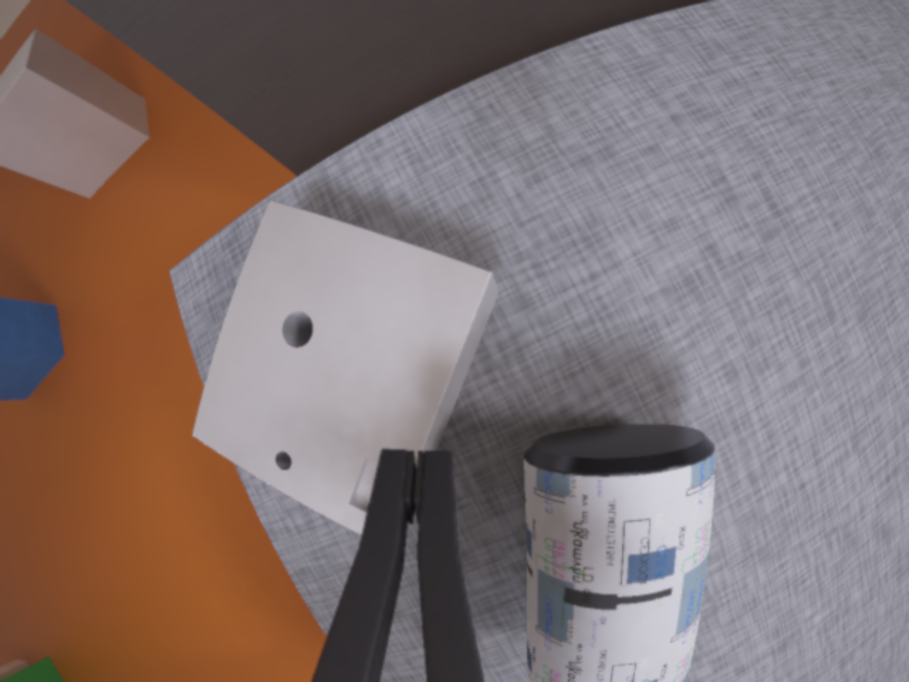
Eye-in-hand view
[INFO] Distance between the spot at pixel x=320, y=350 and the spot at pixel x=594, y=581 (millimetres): 131
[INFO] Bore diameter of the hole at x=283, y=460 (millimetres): 8
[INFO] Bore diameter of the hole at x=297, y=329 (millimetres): 15
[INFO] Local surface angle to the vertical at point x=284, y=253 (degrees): 90
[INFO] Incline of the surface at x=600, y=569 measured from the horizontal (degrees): 21
